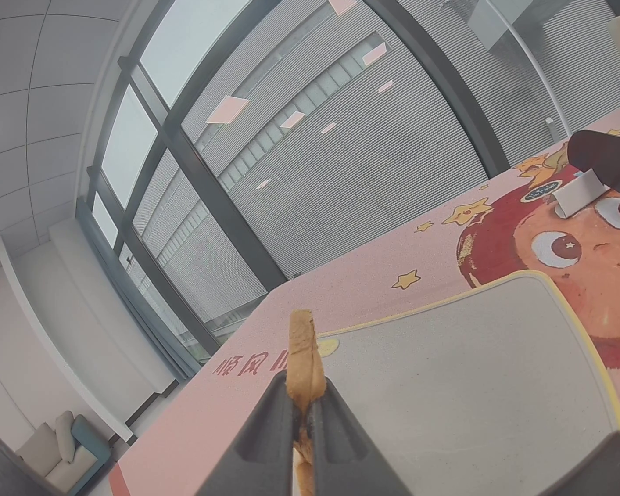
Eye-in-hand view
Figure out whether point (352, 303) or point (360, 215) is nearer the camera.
Point (352, 303)

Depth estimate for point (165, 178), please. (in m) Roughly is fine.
1.7 m

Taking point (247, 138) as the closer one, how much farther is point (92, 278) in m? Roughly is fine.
1.0 m

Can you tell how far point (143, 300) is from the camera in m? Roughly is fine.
2.4 m

